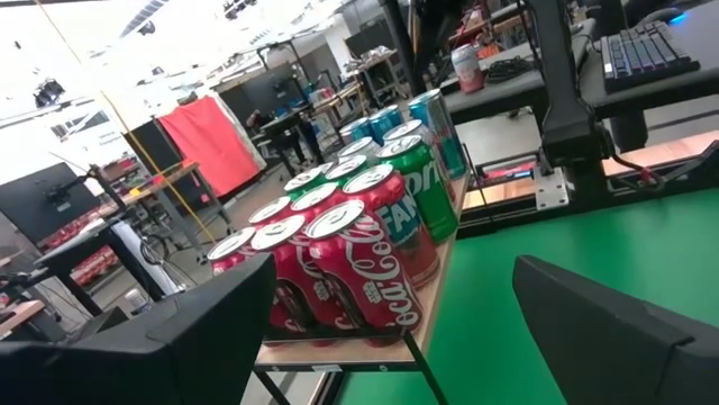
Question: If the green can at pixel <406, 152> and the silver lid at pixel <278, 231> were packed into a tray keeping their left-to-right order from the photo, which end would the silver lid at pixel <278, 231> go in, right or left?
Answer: left

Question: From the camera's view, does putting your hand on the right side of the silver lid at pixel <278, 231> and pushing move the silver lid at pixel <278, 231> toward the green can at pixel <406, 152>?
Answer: no

